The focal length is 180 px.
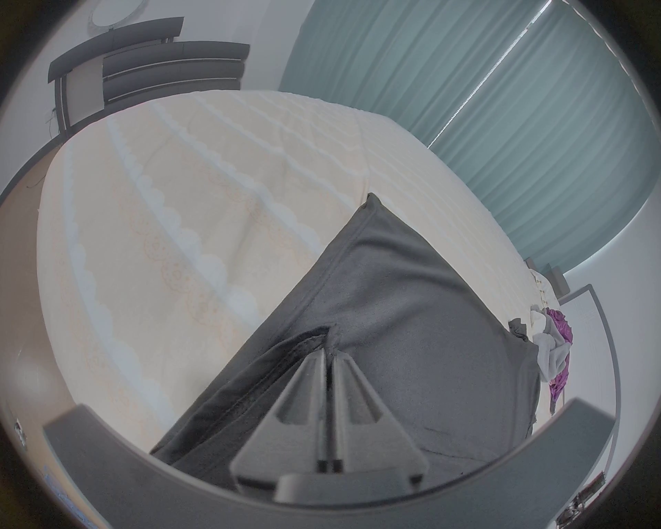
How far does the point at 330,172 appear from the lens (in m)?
0.22

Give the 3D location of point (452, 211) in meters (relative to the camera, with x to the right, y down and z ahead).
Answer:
(0.305, -0.133, 0.380)

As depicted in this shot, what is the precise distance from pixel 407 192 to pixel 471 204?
0.58 metres

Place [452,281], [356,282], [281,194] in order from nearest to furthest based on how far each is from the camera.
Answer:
[356,282] < [281,194] < [452,281]

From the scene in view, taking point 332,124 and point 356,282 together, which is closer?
point 356,282

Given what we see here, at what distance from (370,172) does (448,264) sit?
7.37 inches

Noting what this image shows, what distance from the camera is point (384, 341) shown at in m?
0.13

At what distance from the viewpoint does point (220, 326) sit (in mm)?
91

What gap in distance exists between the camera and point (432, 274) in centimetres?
19.3

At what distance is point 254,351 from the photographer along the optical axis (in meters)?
0.09

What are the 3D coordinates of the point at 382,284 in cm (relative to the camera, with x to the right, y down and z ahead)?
(4.6, 1.7, 15.1)

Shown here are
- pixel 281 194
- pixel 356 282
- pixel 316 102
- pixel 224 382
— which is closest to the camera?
pixel 224 382

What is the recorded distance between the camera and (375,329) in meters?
0.12

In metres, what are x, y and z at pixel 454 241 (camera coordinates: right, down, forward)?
(0.233, -0.042, 0.290)

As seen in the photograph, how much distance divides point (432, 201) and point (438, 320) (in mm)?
282

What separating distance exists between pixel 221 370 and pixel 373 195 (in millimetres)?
222

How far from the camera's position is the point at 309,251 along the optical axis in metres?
0.14

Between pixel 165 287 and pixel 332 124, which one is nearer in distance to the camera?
pixel 165 287

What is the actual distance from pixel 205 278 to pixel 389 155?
447 mm

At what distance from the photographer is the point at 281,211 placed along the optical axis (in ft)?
0.50

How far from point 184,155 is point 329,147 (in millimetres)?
215

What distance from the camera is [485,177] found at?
3.290ft
